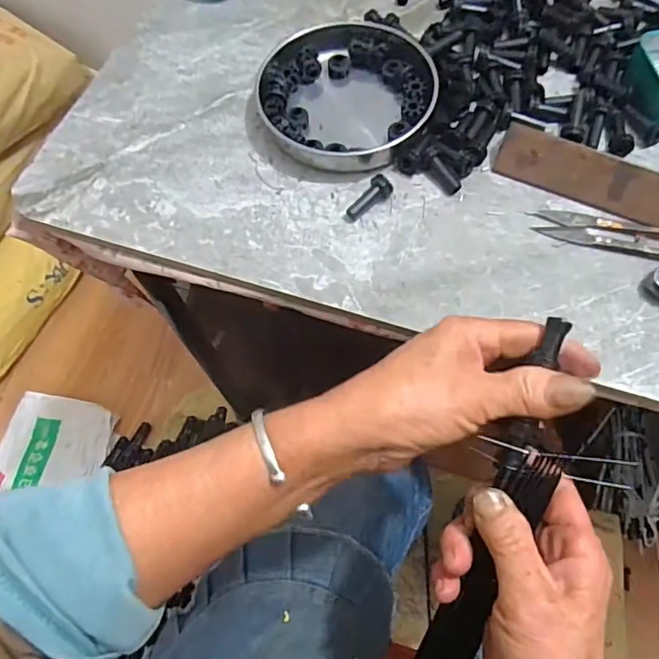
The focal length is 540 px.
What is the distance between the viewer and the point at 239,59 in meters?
0.494

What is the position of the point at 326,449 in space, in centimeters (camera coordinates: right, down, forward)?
(-0.1, 5.6, 25.2)

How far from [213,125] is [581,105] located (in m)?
0.297

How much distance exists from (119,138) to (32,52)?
839 millimetres

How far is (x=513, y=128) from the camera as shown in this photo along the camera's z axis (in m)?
0.408

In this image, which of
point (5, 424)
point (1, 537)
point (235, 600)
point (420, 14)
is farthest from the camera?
point (5, 424)

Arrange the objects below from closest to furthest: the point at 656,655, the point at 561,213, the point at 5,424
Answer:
the point at 561,213 < the point at 656,655 < the point at 5,424

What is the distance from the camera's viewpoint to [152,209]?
0.425m

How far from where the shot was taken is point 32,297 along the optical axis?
1204 millimetres

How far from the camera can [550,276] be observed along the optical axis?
0.381 metres

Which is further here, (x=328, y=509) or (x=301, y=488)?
(x=328, y=509)

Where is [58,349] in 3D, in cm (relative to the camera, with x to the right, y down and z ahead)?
(-60.3, 4.5, 123.8)

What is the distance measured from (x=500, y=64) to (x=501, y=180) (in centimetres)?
11.3

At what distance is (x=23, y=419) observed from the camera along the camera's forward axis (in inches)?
45.92

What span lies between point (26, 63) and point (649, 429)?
1.386 metres

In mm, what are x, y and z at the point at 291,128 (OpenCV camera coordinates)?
(-29, -156, 429)

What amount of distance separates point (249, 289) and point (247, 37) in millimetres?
263

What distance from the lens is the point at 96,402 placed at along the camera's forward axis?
46.75 inches

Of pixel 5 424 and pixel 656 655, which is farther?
pixel 5 424

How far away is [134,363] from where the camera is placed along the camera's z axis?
48.69 inches

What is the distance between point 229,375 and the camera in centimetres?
84.0

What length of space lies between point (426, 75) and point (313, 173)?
12.3 cm

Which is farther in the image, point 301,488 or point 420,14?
point 420,14
